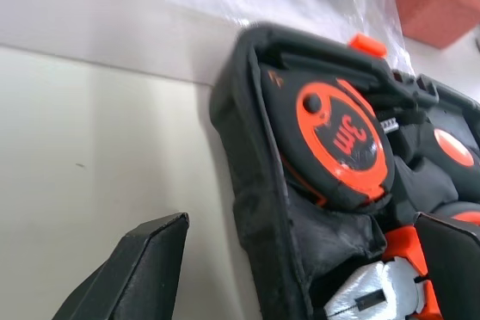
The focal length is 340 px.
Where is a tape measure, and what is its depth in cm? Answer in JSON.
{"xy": [333, 145], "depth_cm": 11.7}
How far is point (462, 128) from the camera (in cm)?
23.6
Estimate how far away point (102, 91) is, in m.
0.115
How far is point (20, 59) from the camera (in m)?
0.103
